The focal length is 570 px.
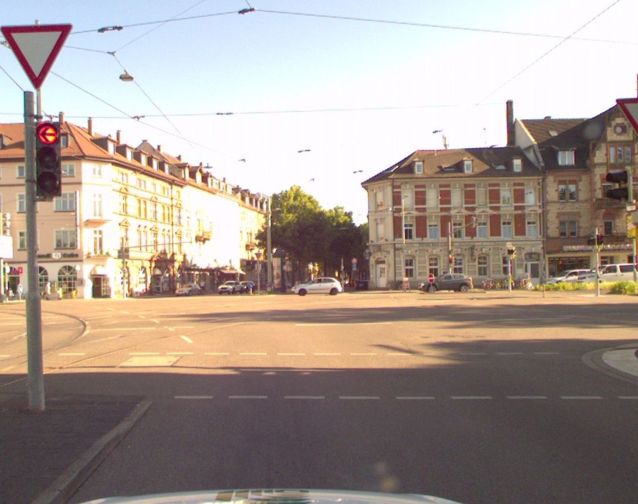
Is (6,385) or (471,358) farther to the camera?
(471,358)

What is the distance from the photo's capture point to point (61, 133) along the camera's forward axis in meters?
6.13

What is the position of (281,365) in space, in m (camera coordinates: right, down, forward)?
(-0.66, 1.85, 9.29)

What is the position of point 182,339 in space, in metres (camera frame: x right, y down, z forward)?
(-3.22, 2.01, 12.83)

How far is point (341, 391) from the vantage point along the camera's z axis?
7.36 m

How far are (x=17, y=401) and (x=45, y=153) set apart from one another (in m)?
2.91

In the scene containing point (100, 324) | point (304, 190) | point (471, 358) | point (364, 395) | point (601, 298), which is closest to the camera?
point (364, 395)

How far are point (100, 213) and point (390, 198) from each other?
98.1 ft

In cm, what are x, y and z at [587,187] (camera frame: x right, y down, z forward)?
(2654, -630, 6100)

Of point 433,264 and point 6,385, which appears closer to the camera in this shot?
point 6,385

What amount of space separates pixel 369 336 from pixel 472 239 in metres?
47.7

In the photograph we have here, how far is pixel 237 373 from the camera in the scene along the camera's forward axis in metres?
8.47

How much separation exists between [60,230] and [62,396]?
54.4 metres

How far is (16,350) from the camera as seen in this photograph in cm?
1097

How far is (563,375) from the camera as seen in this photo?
8.82 meters

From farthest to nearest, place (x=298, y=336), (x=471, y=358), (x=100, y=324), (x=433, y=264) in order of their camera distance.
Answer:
1. (x=433, y=264)
2. (x=100, y=324)
3. (x=298, y=336)
4. (x=471, y=358)

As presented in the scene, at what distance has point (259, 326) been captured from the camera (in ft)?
53.3

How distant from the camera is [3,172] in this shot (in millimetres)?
55116

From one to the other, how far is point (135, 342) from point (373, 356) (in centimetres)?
538

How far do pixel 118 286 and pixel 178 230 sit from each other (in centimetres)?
1656

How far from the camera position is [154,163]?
71.3 meters

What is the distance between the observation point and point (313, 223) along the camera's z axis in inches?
2728

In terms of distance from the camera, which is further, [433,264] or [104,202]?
[433,264]
